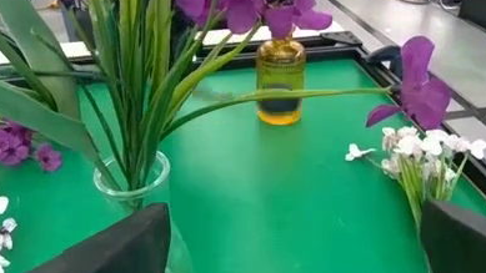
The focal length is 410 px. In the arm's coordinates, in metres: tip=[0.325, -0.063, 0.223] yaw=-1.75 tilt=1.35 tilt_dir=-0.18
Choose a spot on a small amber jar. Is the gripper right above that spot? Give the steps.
Small amber jar: at (279, 80)
Where the gripper would land: below the image
Error right in the image ≈ 0.026 m
Error up in the image ≈ 0.408 m
Image right, in the arm's axes = (cos(yaw), sin(yaw)) = (cos(-1.75), sin(-1.75)) = (-0.178, -0.984)
Image up, in the arm's axes = (-sin(yaw), cos(yaw)) = (0.984, -0.178)
Move = error right × image right + error up × image up = 0.026 × (-0.178, -0.984) + 0.408 × (0.984, -0.178) = (0.397, -0.098) m
Goal = tip + move = (0.325, -0.063) + (0.397, -0.098) = (0.722, -0.161) m
Distance to move = √(0.397² + (-0.098)²) = 0.409 m
Lined up (within 0.02 m)? 0.409 ≥ 0.02, so no
